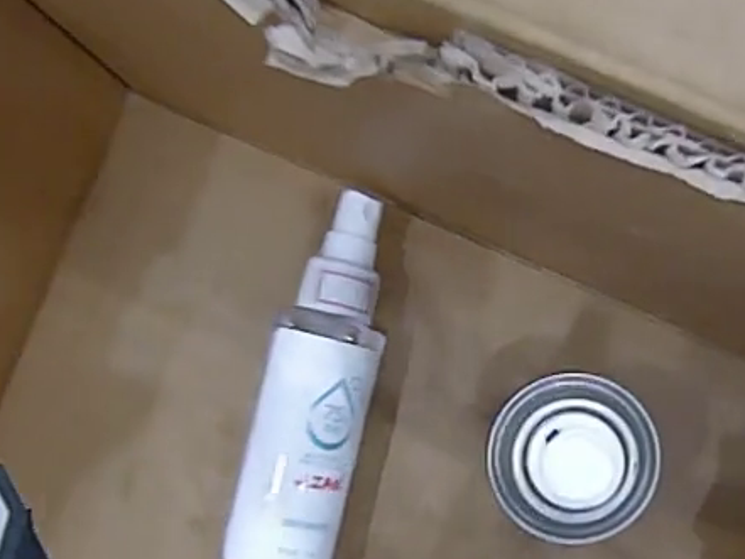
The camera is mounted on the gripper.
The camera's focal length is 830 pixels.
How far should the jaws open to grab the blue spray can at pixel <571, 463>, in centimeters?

The blue spray can at pixel <571, 463> is roughly 6.0 cm across.

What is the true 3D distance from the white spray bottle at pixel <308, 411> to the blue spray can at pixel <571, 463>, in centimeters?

The blue spray can at pixel <571, 463> lies at a distance from the white spray bottle at pixel <308, 411> of about 9.2 cm.

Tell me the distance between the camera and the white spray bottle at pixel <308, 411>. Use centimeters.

From where the picture was taken, the white spray bottle at pixel <308, 411> is about 27.7 cm away.

